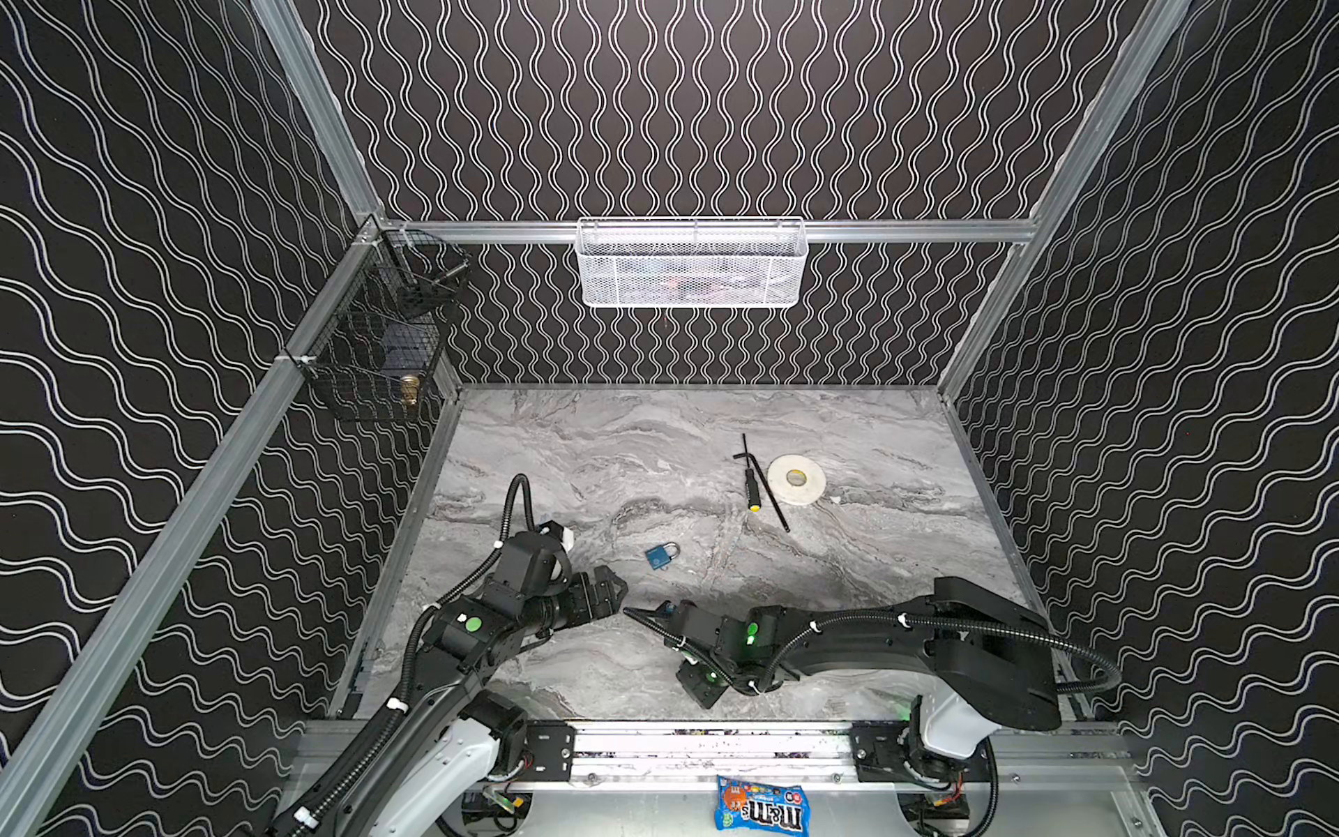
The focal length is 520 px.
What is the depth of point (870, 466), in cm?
108.6
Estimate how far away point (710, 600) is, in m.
0.908
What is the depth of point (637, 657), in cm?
84.5
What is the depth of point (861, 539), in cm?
98.2
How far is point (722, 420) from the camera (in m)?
1.167
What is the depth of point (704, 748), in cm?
76.5
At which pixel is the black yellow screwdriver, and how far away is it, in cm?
(751, 493), 101.4 cm
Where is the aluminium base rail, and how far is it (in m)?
(603, 756), 0.765 m
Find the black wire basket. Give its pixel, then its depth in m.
(369, 353), 0.944 m
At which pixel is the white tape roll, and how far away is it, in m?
(798, 480), 1.060 m
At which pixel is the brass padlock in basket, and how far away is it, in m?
(409, 381), 0.826 m
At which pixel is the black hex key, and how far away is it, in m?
(749, 455), 1.095 m
